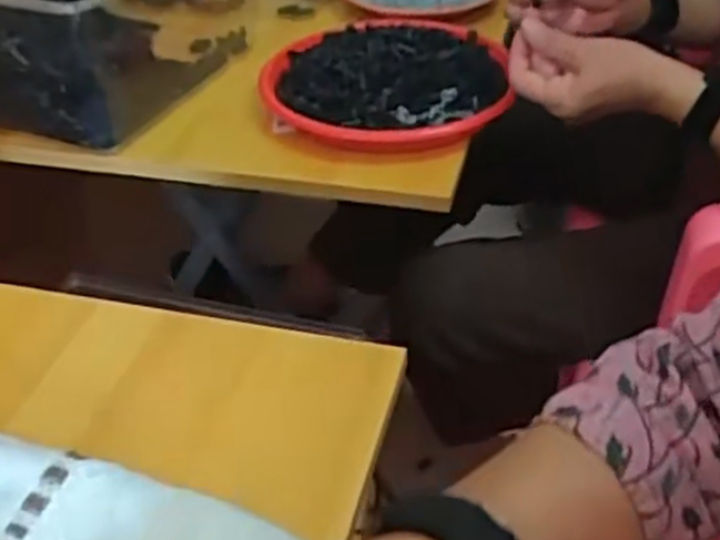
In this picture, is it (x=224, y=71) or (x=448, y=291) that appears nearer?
(x=448, y=291)

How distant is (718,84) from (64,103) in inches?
20.54

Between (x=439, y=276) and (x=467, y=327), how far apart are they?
51mm

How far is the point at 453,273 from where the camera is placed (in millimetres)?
778

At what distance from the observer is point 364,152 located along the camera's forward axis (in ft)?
2.376

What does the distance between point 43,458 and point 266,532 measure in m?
0.127

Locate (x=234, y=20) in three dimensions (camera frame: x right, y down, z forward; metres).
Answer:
(-0.138, -0.277, 0.968)

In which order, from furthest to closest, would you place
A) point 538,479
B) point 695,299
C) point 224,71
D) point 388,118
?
point 224,71 → point 388,118 → point 695,299 → point 538,479

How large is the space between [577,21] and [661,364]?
0.423m

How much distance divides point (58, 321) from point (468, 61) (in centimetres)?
45.8

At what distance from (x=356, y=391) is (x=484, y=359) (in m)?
0.227

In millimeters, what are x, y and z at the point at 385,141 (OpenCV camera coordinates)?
(21, -106, 720)

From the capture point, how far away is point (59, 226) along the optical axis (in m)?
1.158

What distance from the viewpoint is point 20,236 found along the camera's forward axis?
1.167 metres

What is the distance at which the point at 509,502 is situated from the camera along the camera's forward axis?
0.343 m

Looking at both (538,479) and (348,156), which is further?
(348,156)

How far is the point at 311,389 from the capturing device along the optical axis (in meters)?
0.581

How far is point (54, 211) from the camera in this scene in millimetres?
1135

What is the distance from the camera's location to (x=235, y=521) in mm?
464

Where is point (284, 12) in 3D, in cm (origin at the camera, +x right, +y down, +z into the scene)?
(-8.3, -28.7, 96.7)

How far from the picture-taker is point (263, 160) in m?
0.734

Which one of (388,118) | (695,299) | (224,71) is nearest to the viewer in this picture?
(695,299)
